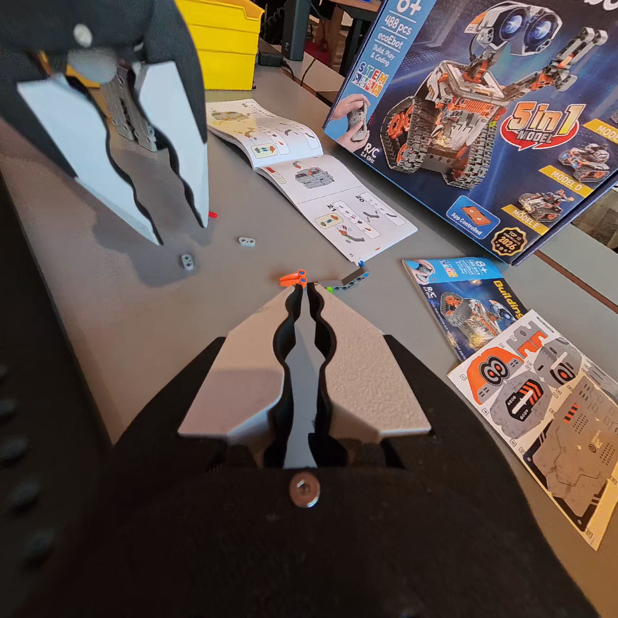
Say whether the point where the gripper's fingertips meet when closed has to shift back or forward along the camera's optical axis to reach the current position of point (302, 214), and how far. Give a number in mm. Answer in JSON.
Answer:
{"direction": "forward", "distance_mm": 147}

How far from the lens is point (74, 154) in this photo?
0.139 metres

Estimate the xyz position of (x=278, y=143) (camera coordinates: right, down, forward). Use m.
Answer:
(-0.040, -0.221, 0.347)

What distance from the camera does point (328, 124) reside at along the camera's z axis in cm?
38.0

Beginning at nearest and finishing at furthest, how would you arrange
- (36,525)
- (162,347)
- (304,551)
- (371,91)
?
(304,551)
(36,525)
(162,347)
(371,91)

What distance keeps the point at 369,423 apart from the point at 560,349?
1.026 feet

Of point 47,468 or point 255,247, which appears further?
point 255,247

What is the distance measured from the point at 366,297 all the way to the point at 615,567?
24.0cm

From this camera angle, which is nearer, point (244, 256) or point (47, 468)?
point (47, 468)

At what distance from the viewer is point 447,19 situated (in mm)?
280

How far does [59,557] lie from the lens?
0.103m

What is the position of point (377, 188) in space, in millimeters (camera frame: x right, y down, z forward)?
(98, -173, 372)

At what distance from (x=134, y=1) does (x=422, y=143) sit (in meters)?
0.301

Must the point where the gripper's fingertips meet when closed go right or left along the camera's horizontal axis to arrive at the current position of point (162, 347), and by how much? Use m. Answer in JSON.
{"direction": "left", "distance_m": 0.101}

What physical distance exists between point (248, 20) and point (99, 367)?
1.710ft

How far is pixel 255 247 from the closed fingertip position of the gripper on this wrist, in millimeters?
124

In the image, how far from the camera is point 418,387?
75 millimetres

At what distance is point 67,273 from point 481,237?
40.2 centimetres

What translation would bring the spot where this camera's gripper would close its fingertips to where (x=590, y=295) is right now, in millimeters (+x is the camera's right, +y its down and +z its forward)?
(367, -4, 183)

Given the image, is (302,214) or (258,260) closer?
(258,260)

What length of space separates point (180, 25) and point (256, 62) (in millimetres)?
580

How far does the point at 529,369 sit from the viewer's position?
0.786 ft

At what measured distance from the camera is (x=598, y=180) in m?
0.242

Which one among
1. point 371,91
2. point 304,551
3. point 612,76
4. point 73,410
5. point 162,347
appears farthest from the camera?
point 371,91

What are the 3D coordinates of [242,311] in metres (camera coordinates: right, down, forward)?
(-0.054, 0.002, 0.211)

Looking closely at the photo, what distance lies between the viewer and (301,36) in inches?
23.85

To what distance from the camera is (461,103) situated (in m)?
0.286
